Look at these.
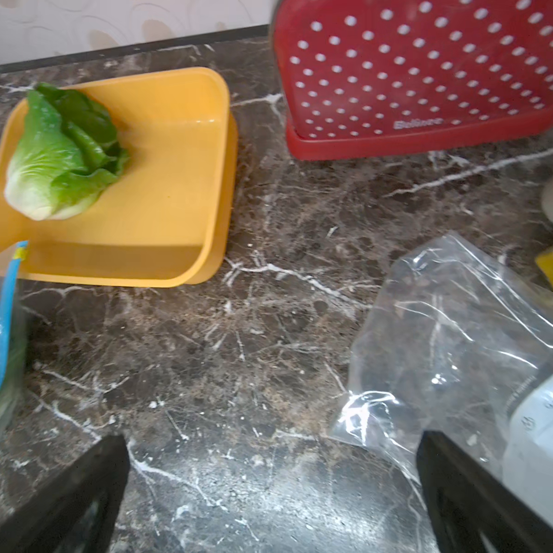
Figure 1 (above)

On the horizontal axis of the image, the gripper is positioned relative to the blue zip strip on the right.
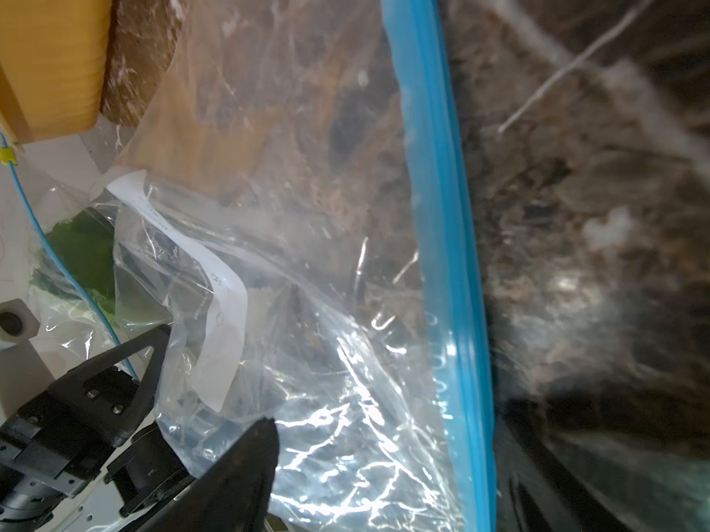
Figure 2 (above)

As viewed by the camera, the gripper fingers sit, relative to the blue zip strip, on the left.
